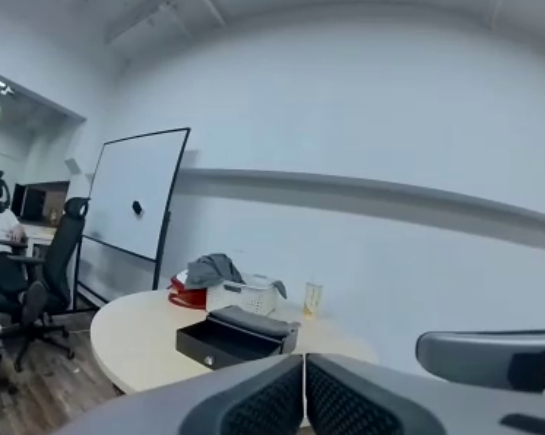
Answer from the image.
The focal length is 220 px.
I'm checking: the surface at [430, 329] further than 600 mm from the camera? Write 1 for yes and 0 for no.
1
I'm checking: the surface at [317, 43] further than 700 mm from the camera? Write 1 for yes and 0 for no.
1
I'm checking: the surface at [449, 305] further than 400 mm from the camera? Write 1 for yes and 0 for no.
1
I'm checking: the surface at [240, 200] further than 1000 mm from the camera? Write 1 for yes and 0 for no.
1
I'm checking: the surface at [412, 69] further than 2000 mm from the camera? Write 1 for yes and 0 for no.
0
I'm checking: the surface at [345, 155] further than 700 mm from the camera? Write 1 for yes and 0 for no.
1
